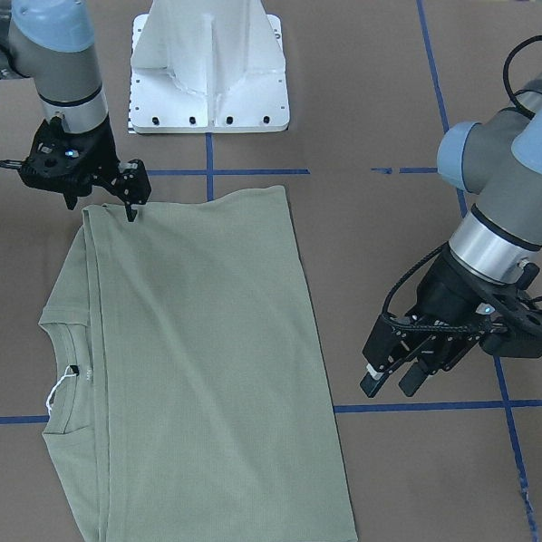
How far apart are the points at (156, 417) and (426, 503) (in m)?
0.364
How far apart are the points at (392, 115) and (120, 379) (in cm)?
64.0
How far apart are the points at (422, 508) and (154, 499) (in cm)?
33.7
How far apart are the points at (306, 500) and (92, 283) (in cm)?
42.8
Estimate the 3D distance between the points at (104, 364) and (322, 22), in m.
0.758
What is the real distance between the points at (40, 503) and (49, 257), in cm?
35.6
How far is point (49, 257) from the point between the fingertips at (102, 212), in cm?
10.5
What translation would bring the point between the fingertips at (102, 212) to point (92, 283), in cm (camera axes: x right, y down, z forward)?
-1.1, 10.4, -1.2
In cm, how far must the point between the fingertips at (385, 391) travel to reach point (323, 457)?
14.5
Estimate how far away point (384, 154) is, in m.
1.023
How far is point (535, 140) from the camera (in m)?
0.532
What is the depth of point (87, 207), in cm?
93.4
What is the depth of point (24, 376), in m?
0.845
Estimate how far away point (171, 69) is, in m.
1.054
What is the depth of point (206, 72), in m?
0.986
